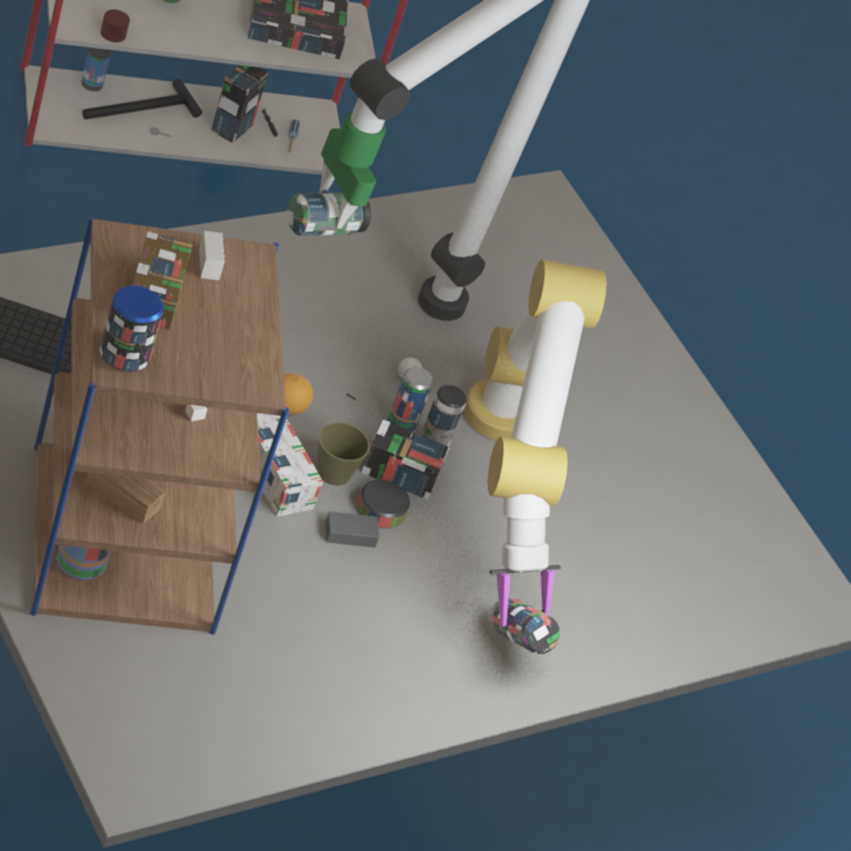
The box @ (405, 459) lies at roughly 15.5 feet from the camera.
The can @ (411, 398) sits 15.7 feet from the camera.
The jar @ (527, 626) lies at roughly 14.6 feet from the camera.
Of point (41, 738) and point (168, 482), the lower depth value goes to point (168, 482).
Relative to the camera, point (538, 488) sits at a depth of 14.6 feet.
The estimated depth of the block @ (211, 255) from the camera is 13.8 feet.
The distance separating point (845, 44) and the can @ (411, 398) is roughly 10.0 feet.
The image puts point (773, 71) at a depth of 23.9 feet.
